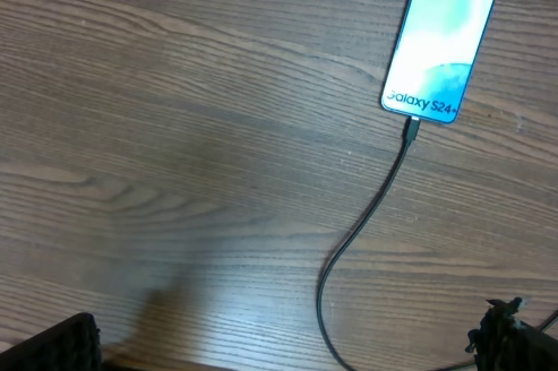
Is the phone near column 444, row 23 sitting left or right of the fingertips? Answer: Right
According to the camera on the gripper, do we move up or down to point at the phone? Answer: Up
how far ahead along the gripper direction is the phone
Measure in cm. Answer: 30.0 cm
